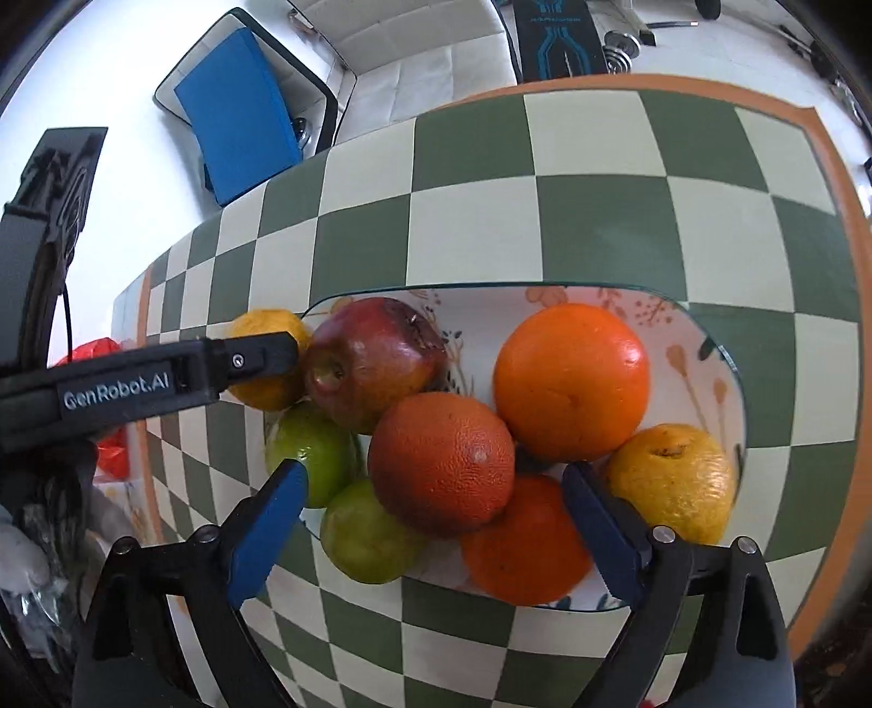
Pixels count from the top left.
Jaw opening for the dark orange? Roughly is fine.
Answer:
~5 cm
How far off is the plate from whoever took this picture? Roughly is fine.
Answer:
~11 cm
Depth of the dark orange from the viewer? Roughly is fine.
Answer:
~10 cm
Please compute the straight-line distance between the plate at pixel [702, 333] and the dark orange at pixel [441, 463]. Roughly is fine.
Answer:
~12 cm
